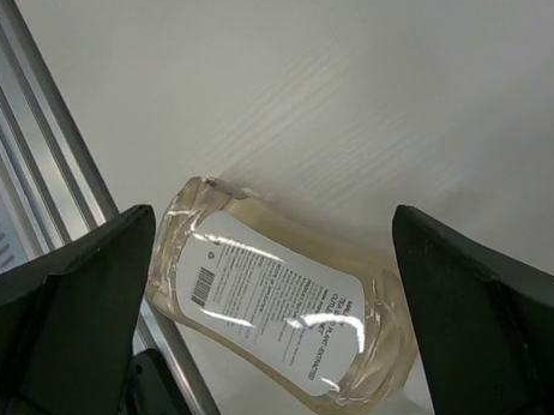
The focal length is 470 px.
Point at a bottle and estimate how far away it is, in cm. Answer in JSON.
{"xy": [277, 310], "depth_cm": 24.8}
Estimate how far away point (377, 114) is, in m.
0.282
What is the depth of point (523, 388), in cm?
7.1
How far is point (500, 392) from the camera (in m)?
0.079
